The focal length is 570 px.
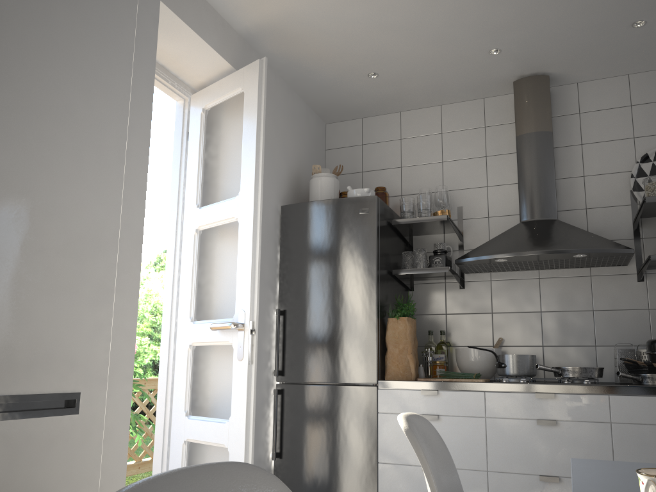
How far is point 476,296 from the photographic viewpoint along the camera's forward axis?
3367mm

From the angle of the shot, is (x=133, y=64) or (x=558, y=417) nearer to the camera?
(x=133, y=64)

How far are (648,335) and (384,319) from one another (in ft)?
4.57

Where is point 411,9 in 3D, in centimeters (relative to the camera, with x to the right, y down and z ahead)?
(40, -123, 270)

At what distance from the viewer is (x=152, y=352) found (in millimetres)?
11629

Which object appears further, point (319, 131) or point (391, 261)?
point (319, 131)

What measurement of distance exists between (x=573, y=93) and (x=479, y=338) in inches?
60.9

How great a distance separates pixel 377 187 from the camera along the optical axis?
11.4 ft

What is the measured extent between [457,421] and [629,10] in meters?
2.10

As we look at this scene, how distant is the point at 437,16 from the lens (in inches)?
108

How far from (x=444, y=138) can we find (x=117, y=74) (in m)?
2.61

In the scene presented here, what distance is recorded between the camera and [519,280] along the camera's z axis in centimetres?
329

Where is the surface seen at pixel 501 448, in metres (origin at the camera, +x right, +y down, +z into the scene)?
(0.78, 0.82, 2.57)

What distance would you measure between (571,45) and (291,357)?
7.24 feet

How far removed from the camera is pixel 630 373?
2.70 metres

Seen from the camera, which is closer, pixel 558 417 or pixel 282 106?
pixel 558 417

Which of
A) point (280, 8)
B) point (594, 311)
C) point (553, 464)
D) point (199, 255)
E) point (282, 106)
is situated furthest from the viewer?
point (282, 106)

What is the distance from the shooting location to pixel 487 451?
2.60m

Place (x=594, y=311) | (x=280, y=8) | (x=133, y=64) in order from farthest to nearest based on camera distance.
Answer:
1. (x=594, y=311)
2. (x=280, y=8)
3. (x=133, y=64)

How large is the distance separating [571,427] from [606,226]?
1.25m

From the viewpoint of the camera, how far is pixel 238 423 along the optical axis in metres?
2.39

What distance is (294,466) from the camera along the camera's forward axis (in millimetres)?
2914

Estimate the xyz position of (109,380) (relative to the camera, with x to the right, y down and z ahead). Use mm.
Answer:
(-487, 252, 1268)
